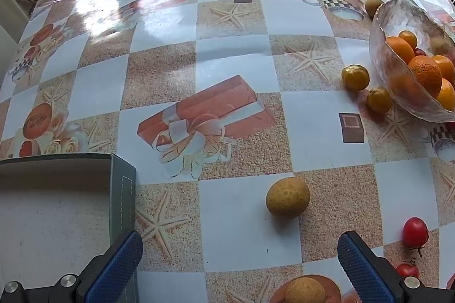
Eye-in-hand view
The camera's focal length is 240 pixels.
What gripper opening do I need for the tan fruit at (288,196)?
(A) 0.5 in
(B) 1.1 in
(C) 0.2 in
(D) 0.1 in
B
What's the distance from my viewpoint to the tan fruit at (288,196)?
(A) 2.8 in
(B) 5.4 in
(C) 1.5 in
B
